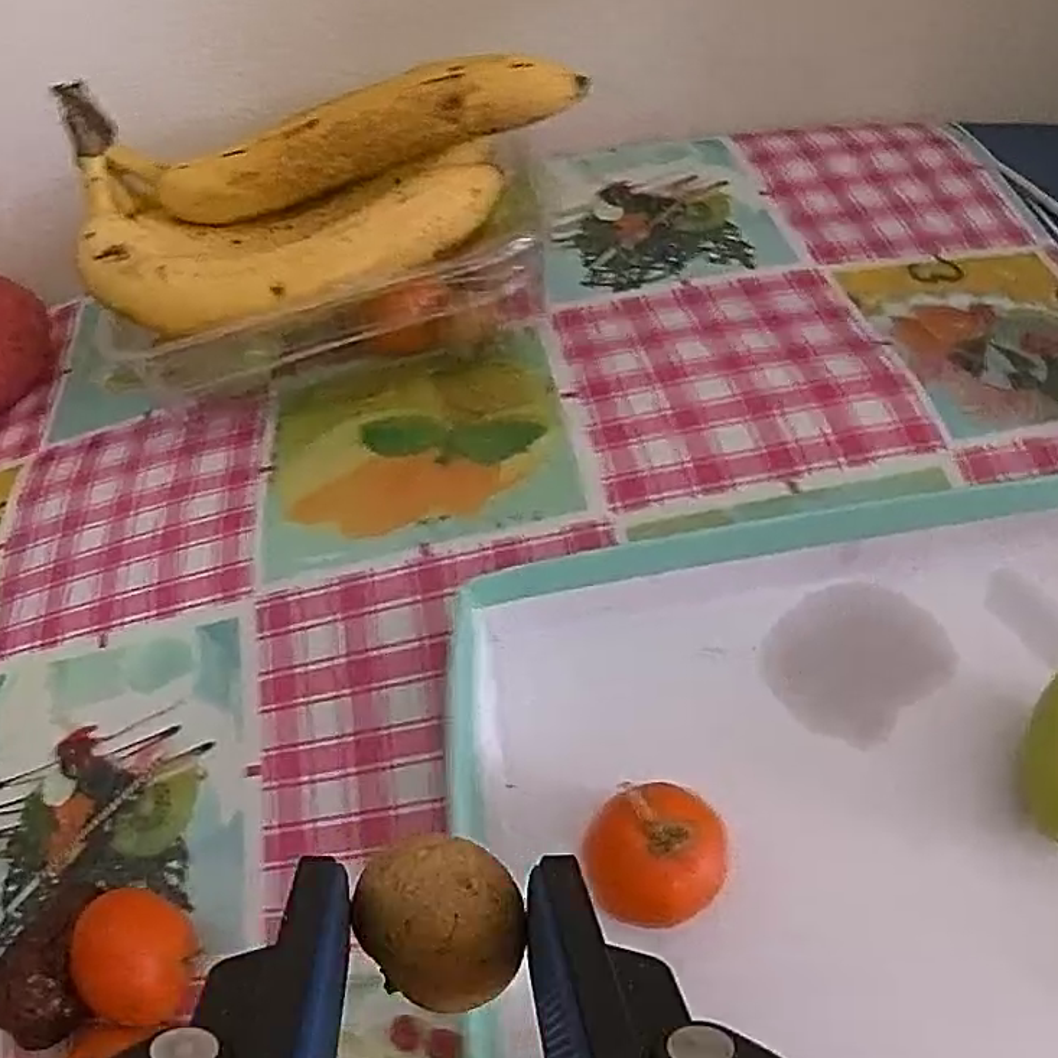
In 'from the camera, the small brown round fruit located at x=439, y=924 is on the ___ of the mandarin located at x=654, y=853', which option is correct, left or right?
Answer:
left
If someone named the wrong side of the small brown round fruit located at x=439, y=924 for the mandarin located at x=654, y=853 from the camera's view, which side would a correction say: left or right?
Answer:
right
